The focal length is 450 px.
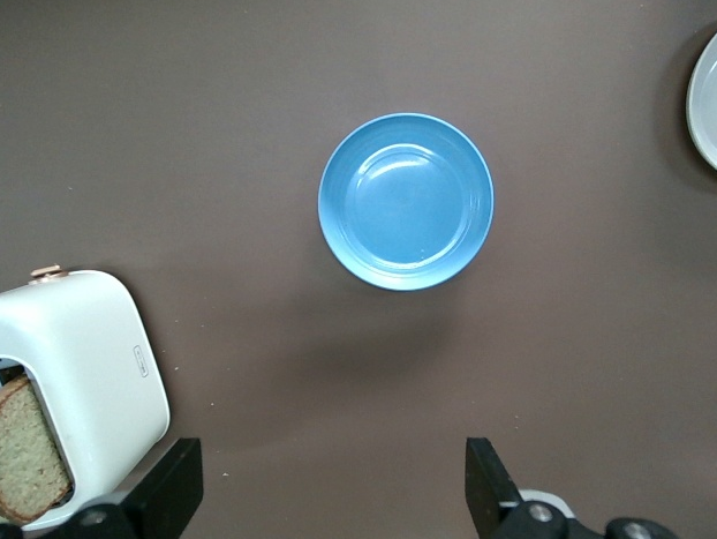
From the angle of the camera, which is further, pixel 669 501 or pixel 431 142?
pixel 669 501

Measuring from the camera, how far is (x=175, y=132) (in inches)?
20.39

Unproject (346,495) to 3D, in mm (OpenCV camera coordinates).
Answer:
(-16, 305, 596)

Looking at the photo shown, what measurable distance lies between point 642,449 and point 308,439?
1.460 ft

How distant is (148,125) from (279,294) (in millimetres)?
247

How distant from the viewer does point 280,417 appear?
1.892 ft

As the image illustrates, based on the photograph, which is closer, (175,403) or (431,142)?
(431,142)

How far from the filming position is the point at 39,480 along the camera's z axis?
38.5 cm

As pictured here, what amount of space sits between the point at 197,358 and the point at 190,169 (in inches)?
9.16

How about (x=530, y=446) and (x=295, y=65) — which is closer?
(x=295, y=65)

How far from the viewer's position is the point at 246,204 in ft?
1.743

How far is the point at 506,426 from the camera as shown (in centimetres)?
57.8

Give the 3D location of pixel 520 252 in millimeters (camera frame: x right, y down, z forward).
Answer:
(197, -21, 539)

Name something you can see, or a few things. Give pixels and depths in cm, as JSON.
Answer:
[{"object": "brown bread slice", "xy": [24, 449], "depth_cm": 37.8}, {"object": "blue plate", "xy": [406, 201], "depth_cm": 52.4}, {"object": "white toaster", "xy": [89, 376], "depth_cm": 43.0}]

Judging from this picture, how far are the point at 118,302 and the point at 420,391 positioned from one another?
37.7cm

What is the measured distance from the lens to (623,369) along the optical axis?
0.564 m

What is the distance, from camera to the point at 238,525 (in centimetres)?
60.4

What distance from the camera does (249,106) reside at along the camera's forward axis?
0.513 meters
